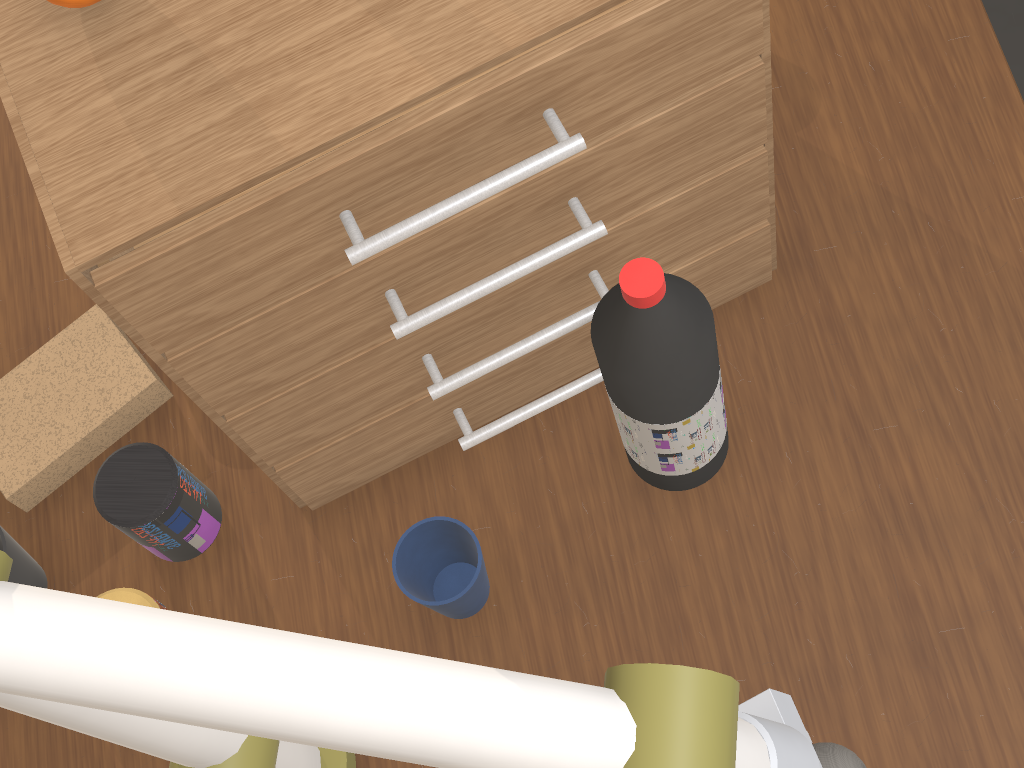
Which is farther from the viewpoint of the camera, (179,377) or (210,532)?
(210,532)

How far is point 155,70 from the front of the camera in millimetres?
924

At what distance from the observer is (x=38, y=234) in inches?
57.24

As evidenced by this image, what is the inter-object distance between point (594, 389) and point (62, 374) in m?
0.486

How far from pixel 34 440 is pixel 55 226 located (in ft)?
1.561

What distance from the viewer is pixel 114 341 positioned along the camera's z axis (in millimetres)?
1342

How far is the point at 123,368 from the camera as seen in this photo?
1329 millimetres

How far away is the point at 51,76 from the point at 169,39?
80 mm

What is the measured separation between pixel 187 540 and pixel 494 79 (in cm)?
55.2

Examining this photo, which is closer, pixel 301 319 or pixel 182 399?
pixel 301 319

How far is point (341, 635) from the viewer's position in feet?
4.058

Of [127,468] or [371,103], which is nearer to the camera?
[371,103]

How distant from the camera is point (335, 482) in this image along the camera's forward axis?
4.095 feet

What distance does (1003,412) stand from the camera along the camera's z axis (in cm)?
121.0

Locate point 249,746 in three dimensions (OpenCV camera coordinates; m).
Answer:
(-0.182, 0.251, 1.015)

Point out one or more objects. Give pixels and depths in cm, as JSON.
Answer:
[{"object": "cup", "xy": [442, 567], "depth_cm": 123.7}, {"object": "box", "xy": [71, 405], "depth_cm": 132.4}]

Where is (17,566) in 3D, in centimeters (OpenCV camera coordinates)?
(-41.6, 15.4, 123.3)

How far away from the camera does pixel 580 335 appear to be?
1214mm
